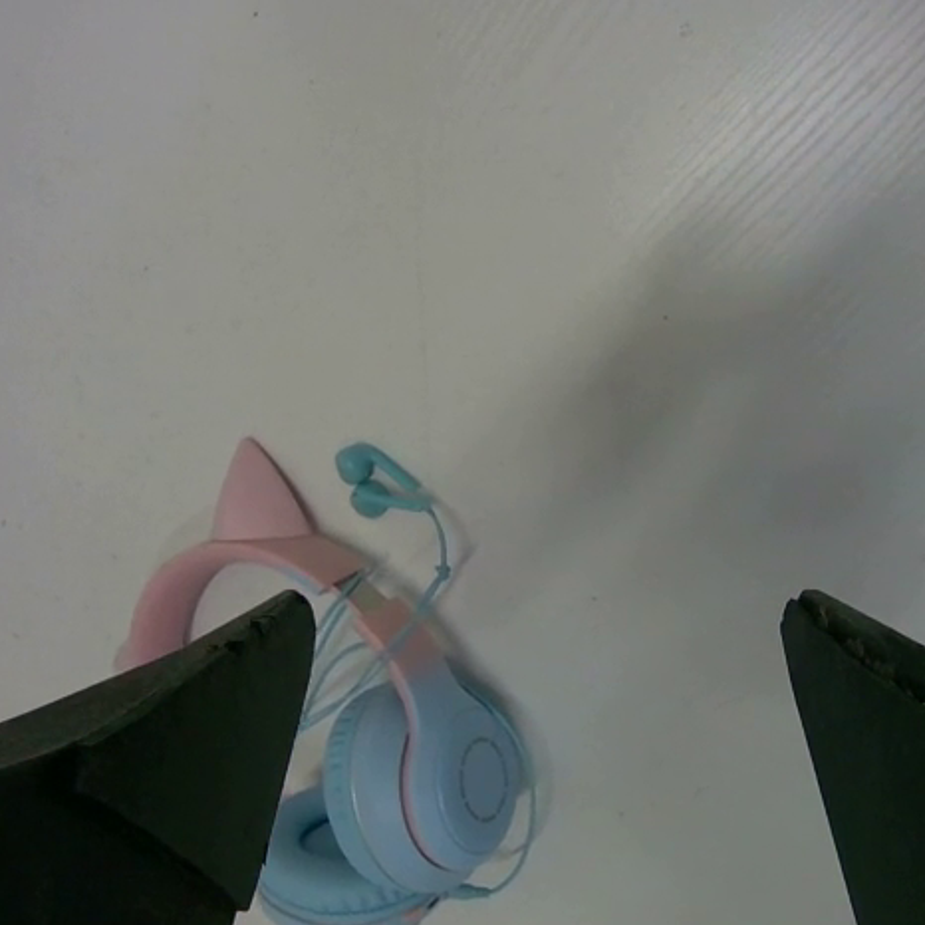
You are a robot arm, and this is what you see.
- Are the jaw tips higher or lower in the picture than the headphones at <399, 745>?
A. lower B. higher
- B
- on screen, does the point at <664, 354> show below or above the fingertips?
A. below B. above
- B
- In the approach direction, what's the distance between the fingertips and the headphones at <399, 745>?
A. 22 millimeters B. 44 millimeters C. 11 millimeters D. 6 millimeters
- B
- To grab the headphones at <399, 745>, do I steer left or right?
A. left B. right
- A
